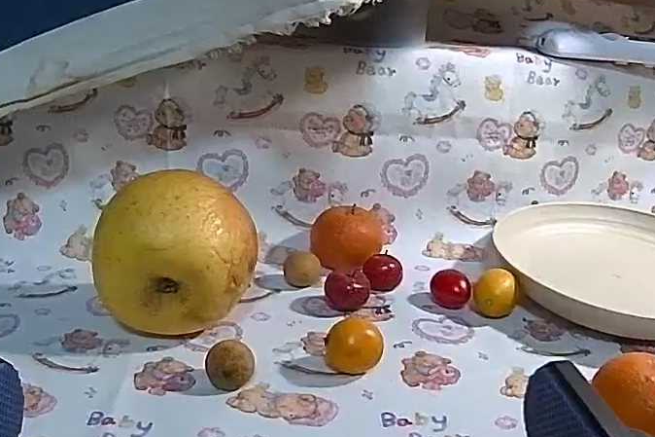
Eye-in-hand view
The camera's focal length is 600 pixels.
Q: In a NumPy image array indexed as img[row, col] with row 0 at the top, is the row index of the yellow pear at [172, 257] smaller than that of the tangerine at [641, 388]?
A: yes
Q: Discarding the one that sits higher in the picture, which of the tangerine at [641, 388] or the yellow pear at [172, 257] is kept?
A: the tangerine
Q: In this photo, which edge of the yellow pear at [172, 257] faces toward the tangerine at [641, 388]: right or left?
A: right
Q: From the camera's view, a person staring at the tangerine at [641, 388] hears 'look at the yellow pear at [172, 257]'. Which way do they turn, left or right?
A: left
